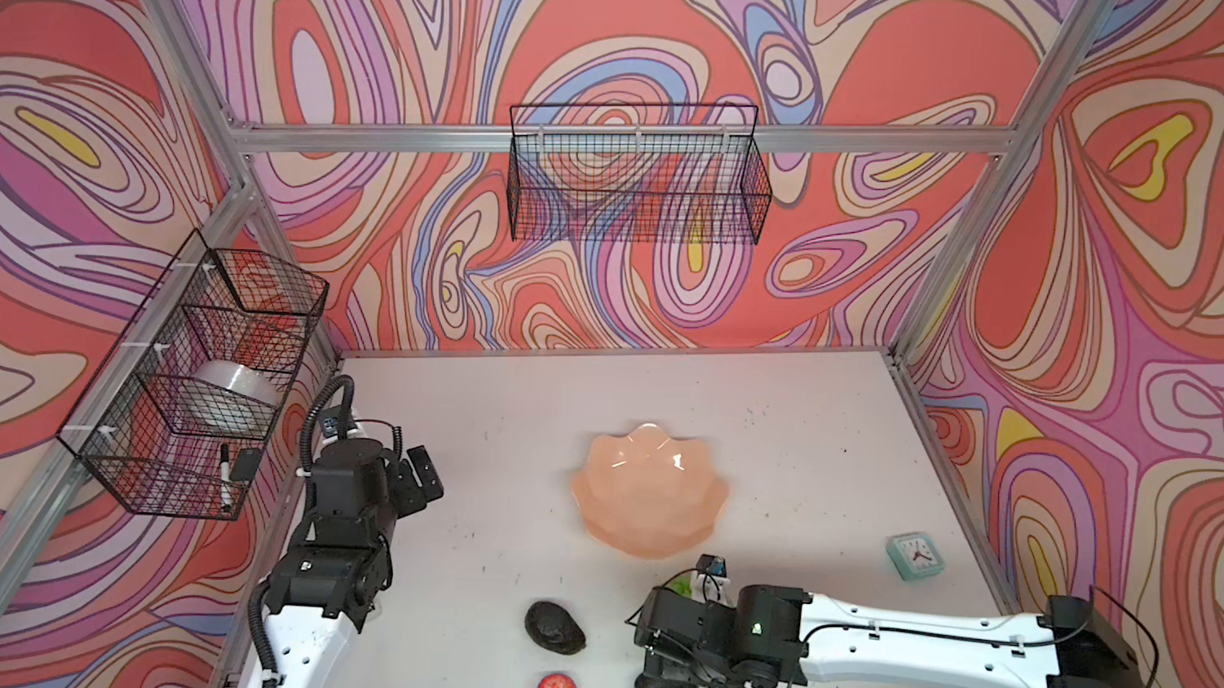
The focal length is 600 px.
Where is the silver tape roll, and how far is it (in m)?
(240, 378), 0.752 m
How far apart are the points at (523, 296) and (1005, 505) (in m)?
0.92
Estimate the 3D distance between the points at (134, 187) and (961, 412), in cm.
132.2
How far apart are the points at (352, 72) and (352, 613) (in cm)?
76.5
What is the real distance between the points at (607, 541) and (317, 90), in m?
0.79
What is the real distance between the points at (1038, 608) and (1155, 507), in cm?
27.3
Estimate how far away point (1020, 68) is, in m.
0.86
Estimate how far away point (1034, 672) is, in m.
0.43
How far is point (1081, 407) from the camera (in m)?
0.82
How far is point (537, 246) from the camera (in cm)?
109.4
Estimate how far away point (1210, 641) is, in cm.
65.1
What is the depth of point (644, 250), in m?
1.11
